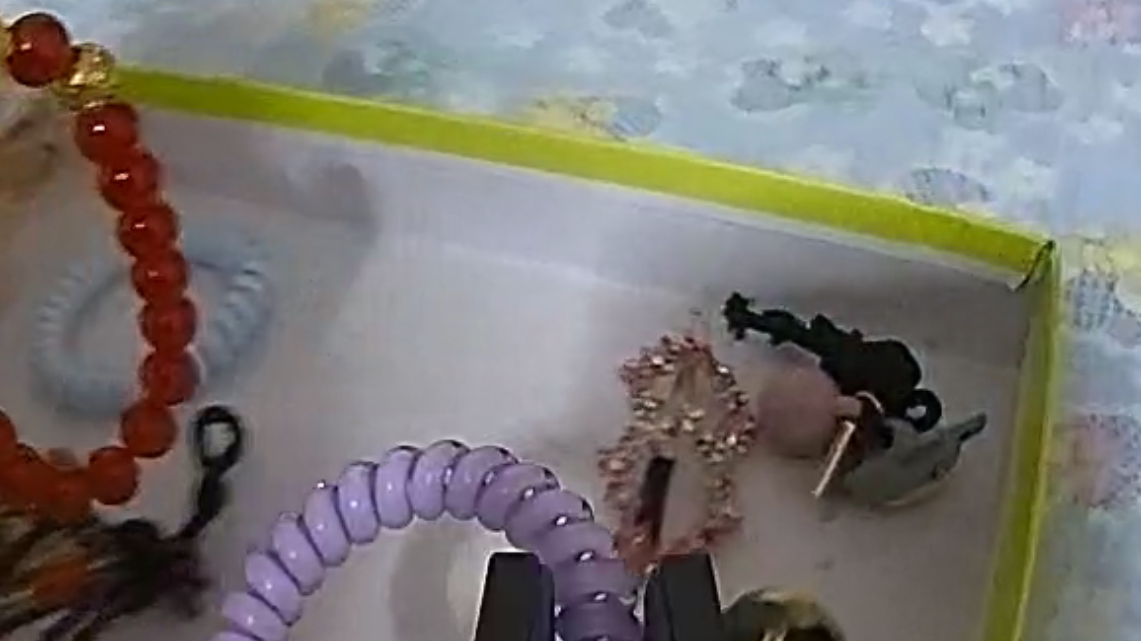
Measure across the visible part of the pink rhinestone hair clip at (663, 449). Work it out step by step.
True size ~ 2.3 cm
Edges: (614, 441), (742, 463)
Size in pixels = sqrt((742 - 614)**2 + (463 - 441)**2) = 130 px
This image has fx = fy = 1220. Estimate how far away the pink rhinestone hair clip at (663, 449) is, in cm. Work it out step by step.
Depth = focal length * true size / size in pixels = 1220 * 2.3 / 130 = 21.6 cm
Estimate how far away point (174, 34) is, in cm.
33.7
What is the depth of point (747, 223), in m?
0.224
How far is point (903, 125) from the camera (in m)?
0.280
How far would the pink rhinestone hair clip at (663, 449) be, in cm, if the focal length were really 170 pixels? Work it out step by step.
Depth = focal length * true size / size in pixels = 170 * 2.3 / 130 = 3.0 cm
